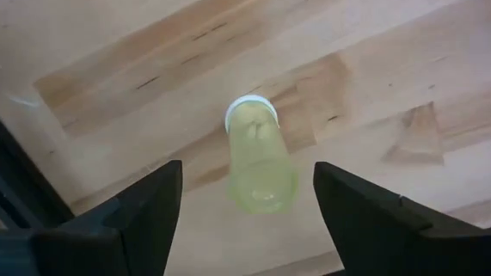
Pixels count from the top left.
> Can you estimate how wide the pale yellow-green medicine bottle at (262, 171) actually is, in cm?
About 2.1 centimeters.
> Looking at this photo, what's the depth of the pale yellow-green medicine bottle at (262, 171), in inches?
About 3.7 inches.
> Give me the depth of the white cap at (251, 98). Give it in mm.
About 142 millimeters.
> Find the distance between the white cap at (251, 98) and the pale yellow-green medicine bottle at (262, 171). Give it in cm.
About 5.6 centimeters.
